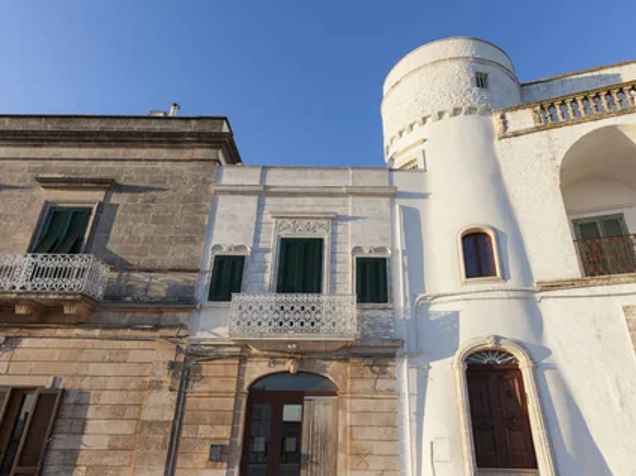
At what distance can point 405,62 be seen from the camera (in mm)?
13583

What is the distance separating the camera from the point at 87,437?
827cm

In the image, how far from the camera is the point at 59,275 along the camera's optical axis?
31.8 feet

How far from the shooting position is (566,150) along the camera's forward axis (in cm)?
1022

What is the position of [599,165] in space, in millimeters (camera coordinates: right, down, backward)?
(8365, -2133, -11053)

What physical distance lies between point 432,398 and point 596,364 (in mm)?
3551

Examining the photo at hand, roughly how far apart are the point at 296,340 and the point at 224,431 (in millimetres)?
2410

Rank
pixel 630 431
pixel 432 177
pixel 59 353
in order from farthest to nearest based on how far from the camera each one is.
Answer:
pixel 432 177 → pixel 59 353 → pixel 630 431

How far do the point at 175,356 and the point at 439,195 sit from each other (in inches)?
310

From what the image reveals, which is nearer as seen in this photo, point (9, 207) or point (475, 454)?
point (475, 454)

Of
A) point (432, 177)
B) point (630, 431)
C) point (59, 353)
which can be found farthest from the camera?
point (432, 177)

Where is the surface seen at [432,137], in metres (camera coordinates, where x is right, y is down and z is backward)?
(3.50, -3.04, -11.67)

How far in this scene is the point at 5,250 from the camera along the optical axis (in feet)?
34.5

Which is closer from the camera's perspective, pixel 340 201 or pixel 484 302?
pixel 484 302

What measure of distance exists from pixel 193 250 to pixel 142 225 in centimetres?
162

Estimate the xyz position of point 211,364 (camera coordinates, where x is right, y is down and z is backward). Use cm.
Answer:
(-239, 288, -887)

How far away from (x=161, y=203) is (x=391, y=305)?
6803 millimetres

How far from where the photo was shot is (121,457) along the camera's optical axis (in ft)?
26.5

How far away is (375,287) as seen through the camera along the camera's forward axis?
9586mm

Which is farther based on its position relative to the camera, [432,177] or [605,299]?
[432,177]

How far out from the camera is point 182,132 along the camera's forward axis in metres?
11.7

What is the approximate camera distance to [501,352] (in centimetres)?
842

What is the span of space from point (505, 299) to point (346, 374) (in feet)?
13.4
